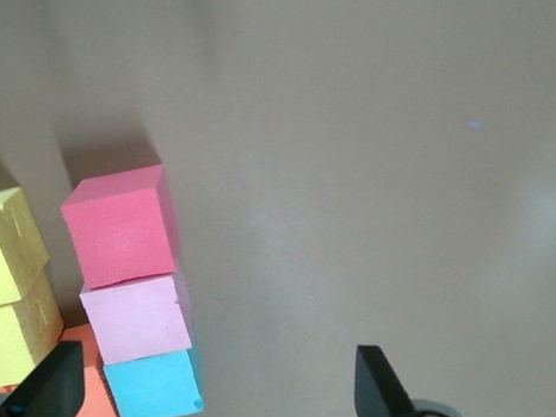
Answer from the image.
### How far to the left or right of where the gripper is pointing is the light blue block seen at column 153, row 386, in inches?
left: 2.3

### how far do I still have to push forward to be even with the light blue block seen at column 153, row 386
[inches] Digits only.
6.2

